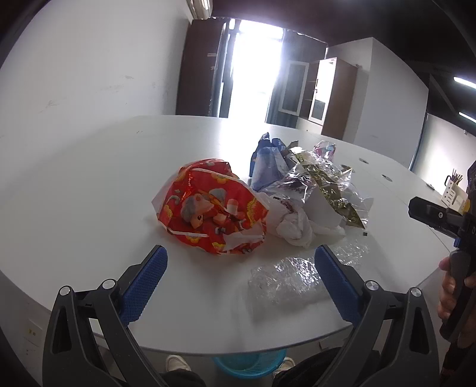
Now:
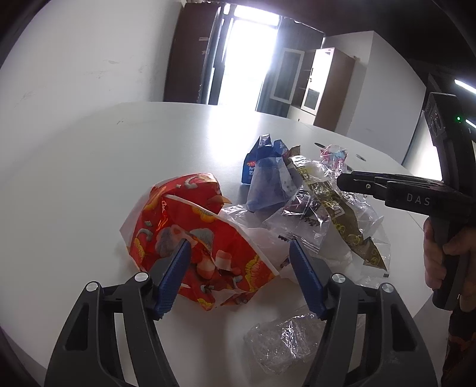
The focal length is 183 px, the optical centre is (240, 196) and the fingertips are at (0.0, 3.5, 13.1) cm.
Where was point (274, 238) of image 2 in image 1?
[269, 196]
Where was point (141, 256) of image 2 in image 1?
[169, 218]
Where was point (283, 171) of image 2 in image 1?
[278, 157]
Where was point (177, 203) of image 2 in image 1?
[200, 173]
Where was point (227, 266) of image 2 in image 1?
[235, 211]
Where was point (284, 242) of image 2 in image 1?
[278, 200]
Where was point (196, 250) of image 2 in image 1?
[212, 209]
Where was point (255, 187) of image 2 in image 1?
[257, 170]
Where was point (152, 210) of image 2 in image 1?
[180, 181]
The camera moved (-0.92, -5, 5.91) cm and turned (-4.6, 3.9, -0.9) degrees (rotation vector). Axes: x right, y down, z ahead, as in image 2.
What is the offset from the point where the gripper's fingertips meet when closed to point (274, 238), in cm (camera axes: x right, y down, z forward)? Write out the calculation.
Match in image 1: (269, 196)
Lens distortion: small
With the camera's turn undone = (269, 196) rotated by (4.6, -3.9, 0.9) degrees = (257, 182)
Disparity in y = 182 - 238 = -56 px
Pixels from centre = 182 - 196 = -14 px
Depth = (focal length * move down - pixels from centre * move ahead) / disparity = (183 * (-5) - (-14) * 5.91) / (-56) = (-915 - (-82.74)) / (-56) = -832.26 / (-56) = 14.9 cm
Right of the camera = (x - centre x) * depth / focal length = (274 - 240) * 14.9 / 183 = 2.8 cm
Down from the camera = (y - centre y) * depth / focal length = (238 - 196) * 14.9 / 183 = 3.4 cm
Offset = (right, down, depth) - fingertips = (2.8, 3.4, 14.9) - (0.0, 3.5, 13.1) = (2.8, -0.1, 1.8) cm
Between the fingers? no
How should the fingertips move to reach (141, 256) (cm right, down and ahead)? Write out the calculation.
Match in image 1: (169, 218)
Lens distortion: too large to triangulate
Estimated depth ≈ 14.4 cm
Right of the camera ≈ -9.1 cm
Down from the camera ≈ 5.5 cm
Offset = (right, down, depth) - fingertips = (-9.1, 5.5, 14.4) - (0.0, 3.5, 13.1) = (-9.1, 2.0, 1.3) cm
Between the fingers? no
